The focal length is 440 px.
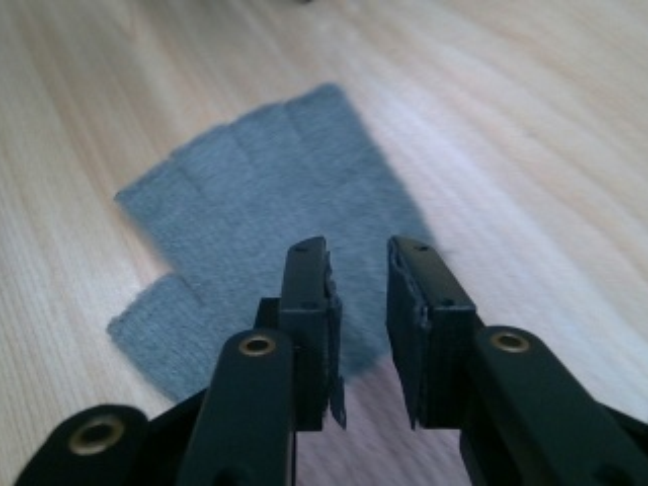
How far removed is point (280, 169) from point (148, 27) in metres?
0.10

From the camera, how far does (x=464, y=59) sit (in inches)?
7.09

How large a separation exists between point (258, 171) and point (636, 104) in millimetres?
147

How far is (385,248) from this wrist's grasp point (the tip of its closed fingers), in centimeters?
3.6

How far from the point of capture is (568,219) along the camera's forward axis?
0.15 m

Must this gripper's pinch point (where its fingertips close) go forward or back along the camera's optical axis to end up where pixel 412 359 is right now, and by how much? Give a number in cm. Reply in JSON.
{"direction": "back", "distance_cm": 3.1}

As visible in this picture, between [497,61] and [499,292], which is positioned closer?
[499,292]

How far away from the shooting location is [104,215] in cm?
16.2

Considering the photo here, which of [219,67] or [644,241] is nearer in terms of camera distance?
[644,241]

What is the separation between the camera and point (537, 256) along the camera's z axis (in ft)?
0.49

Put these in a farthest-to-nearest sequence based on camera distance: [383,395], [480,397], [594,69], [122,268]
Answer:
[594,69], [122,268], [383,395], [480,397]

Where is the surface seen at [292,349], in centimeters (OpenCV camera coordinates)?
(-0.5, 1.7, 6.9)

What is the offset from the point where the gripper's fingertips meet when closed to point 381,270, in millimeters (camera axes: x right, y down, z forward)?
(10, 2, 24)

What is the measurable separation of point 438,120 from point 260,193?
0.07 meters

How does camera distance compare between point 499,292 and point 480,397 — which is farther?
point 499,292

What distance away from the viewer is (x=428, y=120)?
170 mm

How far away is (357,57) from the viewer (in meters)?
0.18

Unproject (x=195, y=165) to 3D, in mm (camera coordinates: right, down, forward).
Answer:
(-48, -29, 163)

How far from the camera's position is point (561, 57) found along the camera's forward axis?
178mm

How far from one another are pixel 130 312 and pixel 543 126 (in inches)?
6.41

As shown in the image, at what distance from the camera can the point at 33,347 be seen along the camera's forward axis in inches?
5.74

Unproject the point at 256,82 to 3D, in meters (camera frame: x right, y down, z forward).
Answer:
(-0.028, -0.066, 0.180)

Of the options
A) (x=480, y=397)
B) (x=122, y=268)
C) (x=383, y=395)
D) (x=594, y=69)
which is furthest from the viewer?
(x=594, y=69)

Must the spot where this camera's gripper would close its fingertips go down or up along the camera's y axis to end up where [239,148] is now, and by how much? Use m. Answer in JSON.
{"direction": "up", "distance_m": 0.042}

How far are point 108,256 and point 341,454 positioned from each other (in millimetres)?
104

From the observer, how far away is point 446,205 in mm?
157
